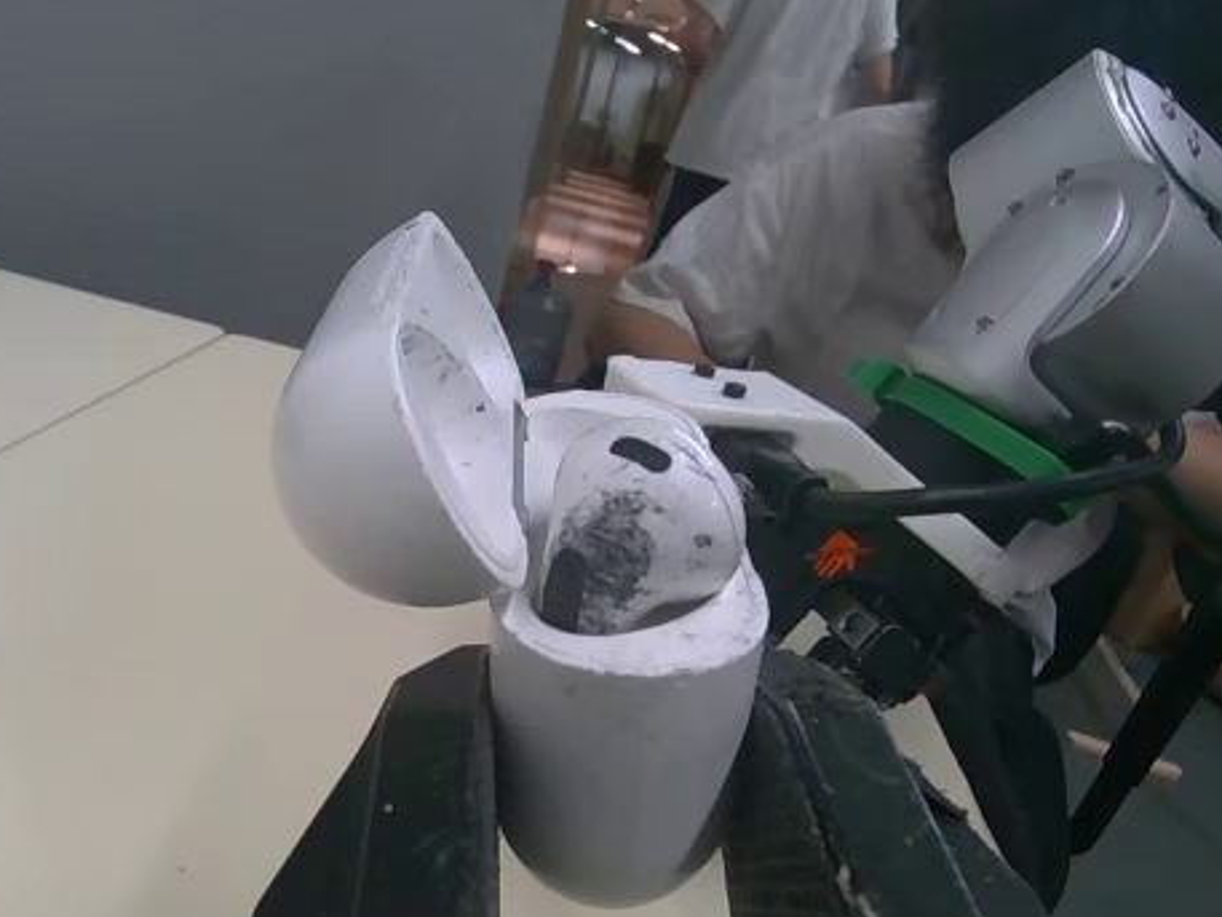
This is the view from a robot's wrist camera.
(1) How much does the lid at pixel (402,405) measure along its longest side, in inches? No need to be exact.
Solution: Around 1 inch, longest side.
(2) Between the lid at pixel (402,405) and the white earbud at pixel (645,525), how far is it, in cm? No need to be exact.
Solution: ~2 centimeters
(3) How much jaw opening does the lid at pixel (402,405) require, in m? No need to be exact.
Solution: Looks like 0.02 meters.
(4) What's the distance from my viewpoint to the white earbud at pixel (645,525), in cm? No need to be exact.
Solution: 7 centimeters.
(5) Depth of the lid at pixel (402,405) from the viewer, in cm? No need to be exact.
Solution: Close to 7 centimeters.
